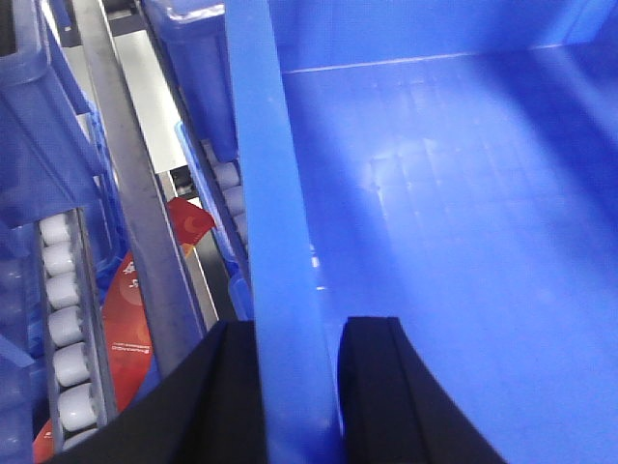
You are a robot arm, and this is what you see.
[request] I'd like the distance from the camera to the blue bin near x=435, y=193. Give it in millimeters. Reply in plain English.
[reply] It's roughly 314 millimetres from the lens.
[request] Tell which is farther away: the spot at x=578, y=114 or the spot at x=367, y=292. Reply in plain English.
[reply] The farther one is the spot at x=578, y=114.
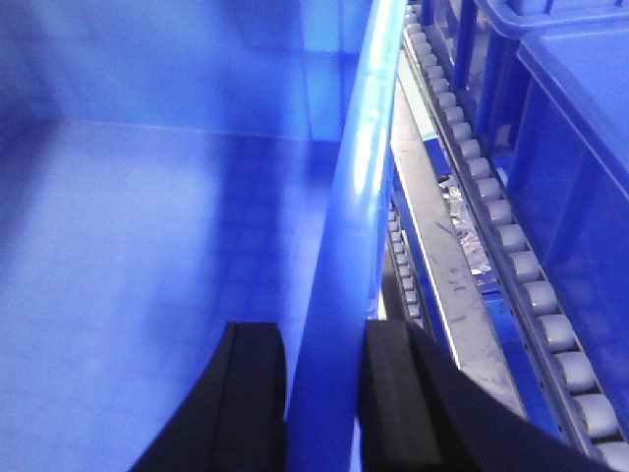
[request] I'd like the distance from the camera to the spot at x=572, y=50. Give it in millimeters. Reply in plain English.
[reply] It's roughly 385 millimetres from the lens.
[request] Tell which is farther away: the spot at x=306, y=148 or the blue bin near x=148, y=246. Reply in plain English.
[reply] The farther one is the spot at x=306, y=148.
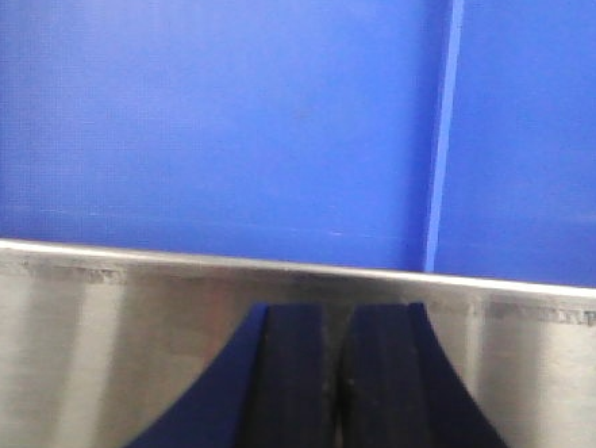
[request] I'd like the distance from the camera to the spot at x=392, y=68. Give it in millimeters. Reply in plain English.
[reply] It's roughly 202 millimetres from the lens.
